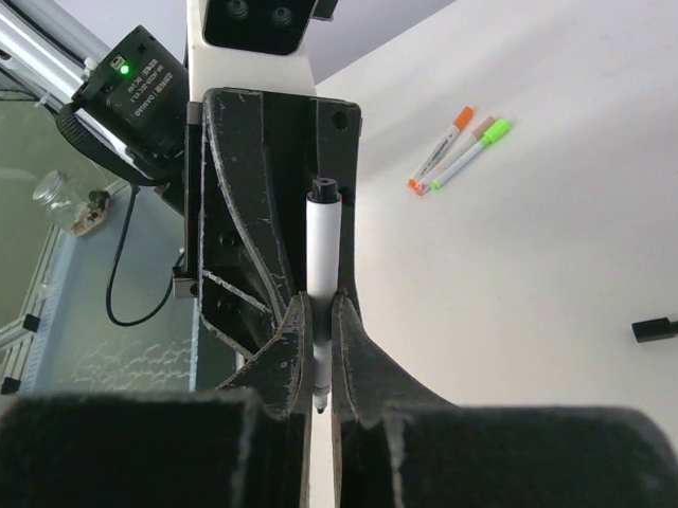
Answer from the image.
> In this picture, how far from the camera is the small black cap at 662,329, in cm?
33.1
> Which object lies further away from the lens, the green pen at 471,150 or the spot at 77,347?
spot at 77,347
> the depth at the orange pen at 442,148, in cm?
53.7
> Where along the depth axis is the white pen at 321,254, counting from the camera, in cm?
12.9
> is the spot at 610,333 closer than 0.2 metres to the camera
No.
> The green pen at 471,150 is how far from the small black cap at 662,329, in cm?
26.0
